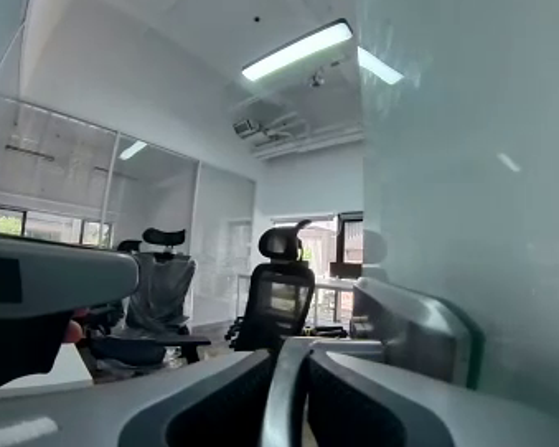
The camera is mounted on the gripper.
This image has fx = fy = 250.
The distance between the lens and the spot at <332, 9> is 221 centimeters.
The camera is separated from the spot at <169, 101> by 319 centimeters.
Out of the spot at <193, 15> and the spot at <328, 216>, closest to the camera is the spot at <193, 15>.
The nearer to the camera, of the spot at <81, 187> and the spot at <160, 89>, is the spot at <81, 187>.
